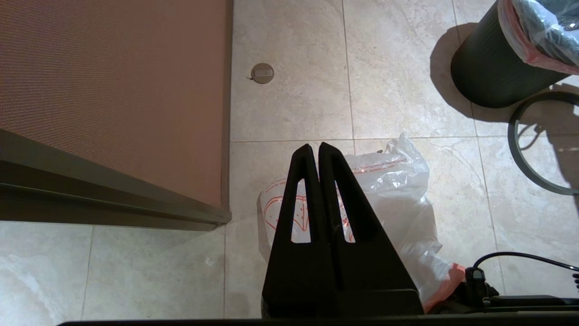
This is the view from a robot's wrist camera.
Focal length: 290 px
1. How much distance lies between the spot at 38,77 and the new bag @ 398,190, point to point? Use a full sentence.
The new bag @ 398,190 lies at a distance from the spot at 38,77 of about 0.553 m.
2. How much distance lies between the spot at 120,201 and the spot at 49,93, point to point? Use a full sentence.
The spot at 49,93 lies at a distance from the spot at 120,201 of about 0.106 m.
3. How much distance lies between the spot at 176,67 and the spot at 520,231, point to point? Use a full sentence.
The spot at 520,231 lies at a distance from the spot at 176,67 of about 0.773 m.
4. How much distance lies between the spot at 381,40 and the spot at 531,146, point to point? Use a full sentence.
The spot at 531,146 lies at a distance from the spot at 381,40 of about 0.448 m.
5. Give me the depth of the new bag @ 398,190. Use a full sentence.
From the lens, the new bag @ 398,190 is about 0.578 m away.
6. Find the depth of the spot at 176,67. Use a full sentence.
From the lens, the spot at 176,67 is about 0.387 m away.
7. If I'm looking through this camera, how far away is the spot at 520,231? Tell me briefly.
The spot at 520,231 sits 0.652 m from the camera.
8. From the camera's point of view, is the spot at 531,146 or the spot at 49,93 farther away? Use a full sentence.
Seen from the camera, of the spot at 49,93 and the spot at 531,146 the further one is the spot at 531,146.
